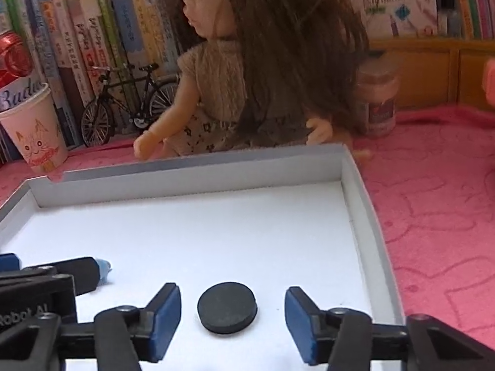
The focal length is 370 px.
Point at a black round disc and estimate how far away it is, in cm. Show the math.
Location: (226, 306)
Endpoints: (198, 316), (255, 300)
Span in the image = √((255 - 198)² + (316 - 300)²) = 59 px
Physical span ≈ 3.3 cm
Distance from the camera = focal length × physical span / span in the image = 370 × 3.3 / 59 = 20.7 cm
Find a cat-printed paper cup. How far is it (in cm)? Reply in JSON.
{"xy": [35, 135], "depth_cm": 39.3}
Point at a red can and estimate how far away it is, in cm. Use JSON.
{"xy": [4, 72], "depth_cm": 34.1}
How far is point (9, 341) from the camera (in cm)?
7.0
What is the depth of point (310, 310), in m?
0.104
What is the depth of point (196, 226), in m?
0.275
